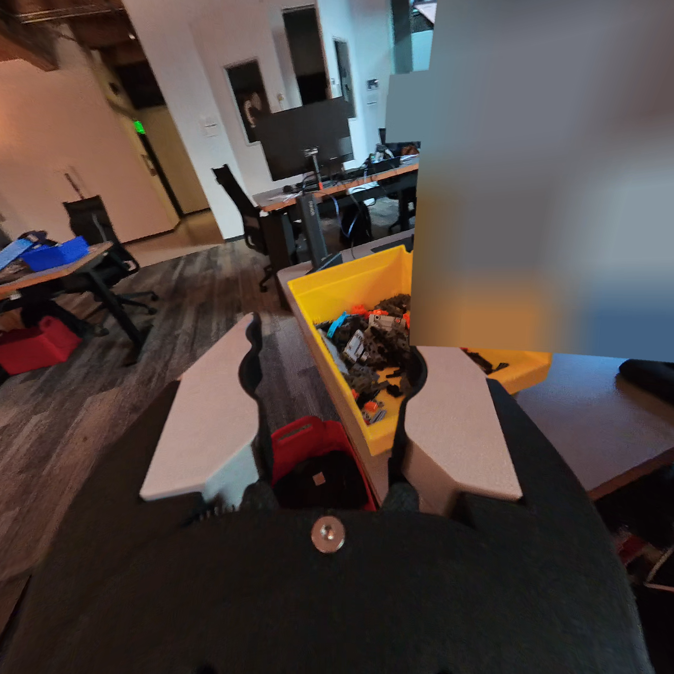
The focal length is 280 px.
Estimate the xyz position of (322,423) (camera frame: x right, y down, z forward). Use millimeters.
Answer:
(-47, 276, 903)

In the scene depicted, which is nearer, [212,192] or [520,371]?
[520,371]

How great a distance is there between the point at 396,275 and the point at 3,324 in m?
3.34

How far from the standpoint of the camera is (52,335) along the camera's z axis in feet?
7.03

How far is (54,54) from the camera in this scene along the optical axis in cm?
465.0

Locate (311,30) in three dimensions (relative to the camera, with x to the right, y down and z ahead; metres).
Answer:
(-0.314, -3.725, 3.439)

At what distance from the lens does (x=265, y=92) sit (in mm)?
3611

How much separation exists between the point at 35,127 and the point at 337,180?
22.143ft

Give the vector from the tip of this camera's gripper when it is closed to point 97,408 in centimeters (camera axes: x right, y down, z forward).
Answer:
(-139.2, 42.7, 148.9)

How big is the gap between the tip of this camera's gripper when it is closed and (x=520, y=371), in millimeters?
227

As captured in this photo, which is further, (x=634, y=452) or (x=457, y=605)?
(x=634, y=452)

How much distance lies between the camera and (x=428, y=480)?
0.07 meters

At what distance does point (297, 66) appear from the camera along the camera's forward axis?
142.18 inches

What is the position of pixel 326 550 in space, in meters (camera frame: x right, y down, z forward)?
(-0.002, 0.039, 0.051)

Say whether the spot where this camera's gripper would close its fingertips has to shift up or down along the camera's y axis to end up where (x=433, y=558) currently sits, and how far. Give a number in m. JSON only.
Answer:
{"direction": "down", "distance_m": 0.051}

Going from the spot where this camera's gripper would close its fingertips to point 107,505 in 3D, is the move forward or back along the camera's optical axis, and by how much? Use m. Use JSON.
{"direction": "back", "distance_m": 0.094}

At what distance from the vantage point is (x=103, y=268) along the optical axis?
2435 millimetres

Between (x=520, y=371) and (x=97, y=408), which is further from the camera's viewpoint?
(x=97, y=408)

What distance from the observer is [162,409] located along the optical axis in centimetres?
8.0

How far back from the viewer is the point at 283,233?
5.949 feet

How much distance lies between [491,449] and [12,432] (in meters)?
2.49

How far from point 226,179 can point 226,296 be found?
3.310 feet

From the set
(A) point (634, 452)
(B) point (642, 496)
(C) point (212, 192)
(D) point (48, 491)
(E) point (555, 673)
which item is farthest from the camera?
(C) point (212, 192)

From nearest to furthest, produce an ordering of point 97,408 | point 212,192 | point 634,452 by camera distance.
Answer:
point 634,452 → point 97,408 → point 212,192

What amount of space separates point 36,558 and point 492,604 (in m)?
1.62

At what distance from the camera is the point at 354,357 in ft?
1.29

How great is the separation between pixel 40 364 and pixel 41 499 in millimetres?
1482
